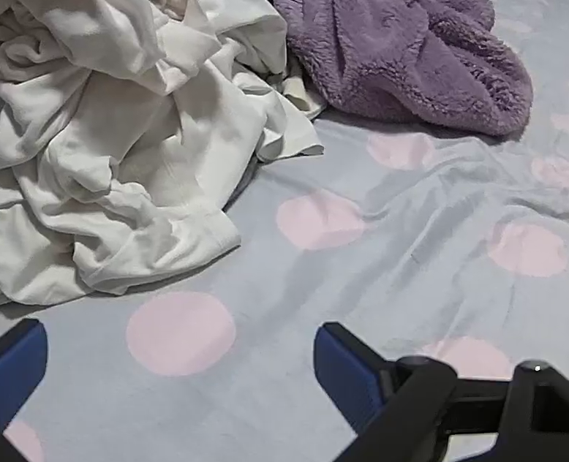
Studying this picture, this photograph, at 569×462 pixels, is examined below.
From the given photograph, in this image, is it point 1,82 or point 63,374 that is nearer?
point 63,374

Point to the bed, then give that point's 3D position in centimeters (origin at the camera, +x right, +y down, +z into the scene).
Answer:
(448, 264), at (12.6, 2.6, 40.6)

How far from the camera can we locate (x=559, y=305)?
0.372 meters

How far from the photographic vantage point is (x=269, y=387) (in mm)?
323

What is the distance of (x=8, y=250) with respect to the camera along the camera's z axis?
356mm

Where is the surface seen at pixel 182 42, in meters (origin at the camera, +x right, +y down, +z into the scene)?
(-0.077, -0.149, 0.409)

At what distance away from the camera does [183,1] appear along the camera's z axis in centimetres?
42.2

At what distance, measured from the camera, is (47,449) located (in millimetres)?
279

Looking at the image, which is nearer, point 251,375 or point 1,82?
point 251,375

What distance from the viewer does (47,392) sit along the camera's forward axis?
31.1cm

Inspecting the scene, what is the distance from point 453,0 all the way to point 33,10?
0.527 metres

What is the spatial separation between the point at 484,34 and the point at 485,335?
41.0 centimetres

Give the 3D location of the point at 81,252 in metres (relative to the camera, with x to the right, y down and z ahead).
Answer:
(-0.141, 0.016, 0.365)

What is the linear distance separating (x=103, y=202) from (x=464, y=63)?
434mm

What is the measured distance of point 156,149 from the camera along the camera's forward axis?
419mm

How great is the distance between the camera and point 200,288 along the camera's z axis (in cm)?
38.6

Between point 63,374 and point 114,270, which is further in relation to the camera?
point 114,270

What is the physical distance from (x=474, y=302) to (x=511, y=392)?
0.309 meters
